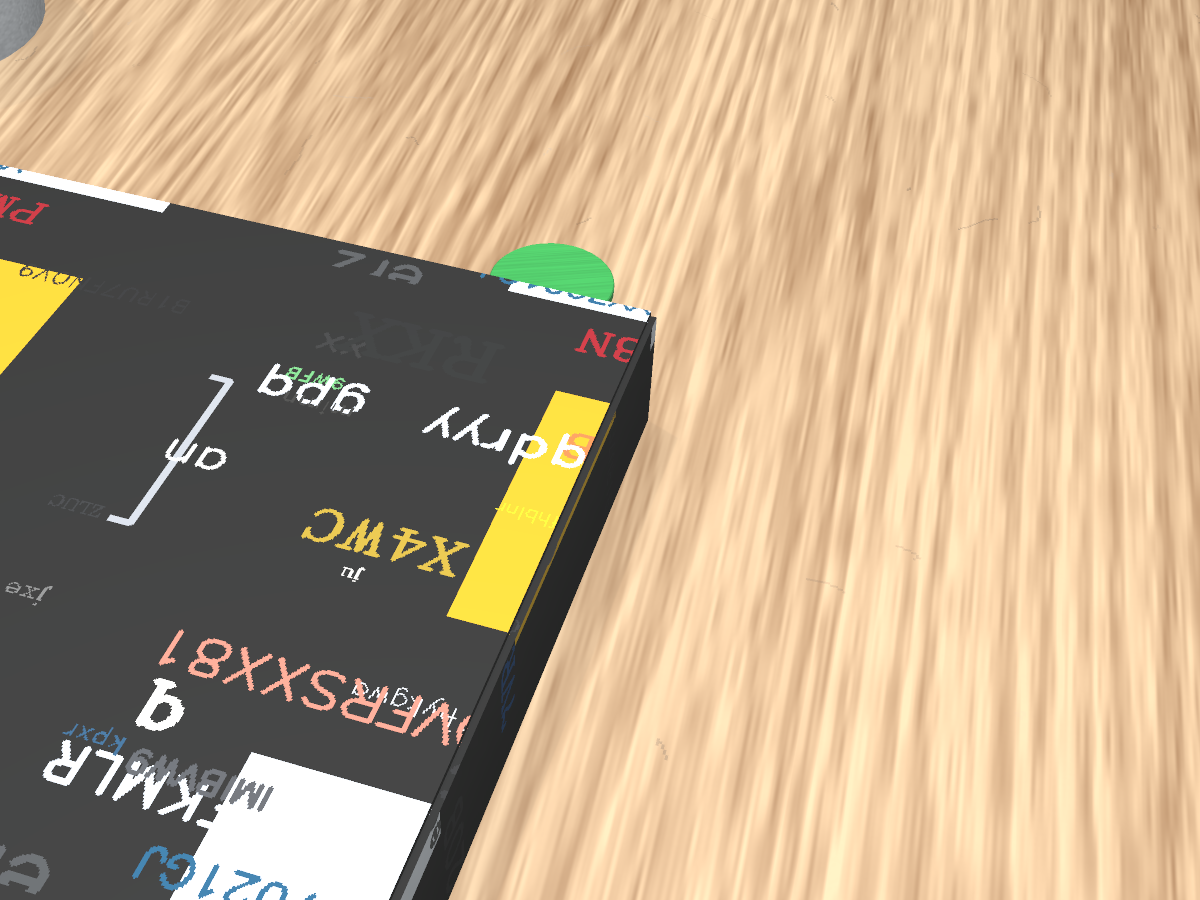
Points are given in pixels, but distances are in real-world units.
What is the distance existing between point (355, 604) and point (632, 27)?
0.194 meters

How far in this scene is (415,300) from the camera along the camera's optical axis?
0.256 metres

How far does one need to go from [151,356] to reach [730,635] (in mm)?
95

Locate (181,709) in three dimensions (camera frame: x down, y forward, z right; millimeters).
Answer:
(31, 198, -51)

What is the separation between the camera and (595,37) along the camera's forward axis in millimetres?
359

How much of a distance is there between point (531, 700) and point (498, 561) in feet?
0.080

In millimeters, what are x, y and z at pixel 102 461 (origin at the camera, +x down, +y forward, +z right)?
(2, 228, -69)

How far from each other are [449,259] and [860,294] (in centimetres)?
7.6

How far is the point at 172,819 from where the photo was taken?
18.7 cm

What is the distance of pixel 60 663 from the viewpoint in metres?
0.203

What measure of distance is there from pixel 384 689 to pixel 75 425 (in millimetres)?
66

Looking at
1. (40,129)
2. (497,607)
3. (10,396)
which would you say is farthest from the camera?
(40,129)

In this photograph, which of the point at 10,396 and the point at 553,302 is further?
the point at 553,302

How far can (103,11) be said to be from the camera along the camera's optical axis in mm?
358

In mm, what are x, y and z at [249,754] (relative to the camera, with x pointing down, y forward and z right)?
(36, 194, -42)

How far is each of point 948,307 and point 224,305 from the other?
129mm

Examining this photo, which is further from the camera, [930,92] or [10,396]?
[930,92]

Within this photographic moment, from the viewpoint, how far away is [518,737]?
22.6 cm

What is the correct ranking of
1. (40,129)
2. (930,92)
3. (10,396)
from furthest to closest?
(930,92) > (40,129) > (10,396)

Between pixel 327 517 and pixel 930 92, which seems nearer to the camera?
pixel 327 517

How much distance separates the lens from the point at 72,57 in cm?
34.5

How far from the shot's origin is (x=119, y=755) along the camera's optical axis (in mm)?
193

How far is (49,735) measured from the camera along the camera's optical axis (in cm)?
19.5
